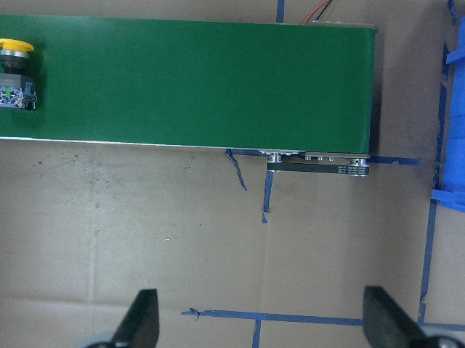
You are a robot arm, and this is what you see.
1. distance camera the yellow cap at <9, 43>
Somewhere near 38.8 cm.
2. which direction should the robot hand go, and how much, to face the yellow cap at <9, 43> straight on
Just 27.3 cm to the left and 18.2 cm up.
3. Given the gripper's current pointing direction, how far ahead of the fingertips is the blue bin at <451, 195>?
The blue bin at <451, 195> is 27.5 cm ahead.
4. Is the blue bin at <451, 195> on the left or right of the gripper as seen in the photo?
right
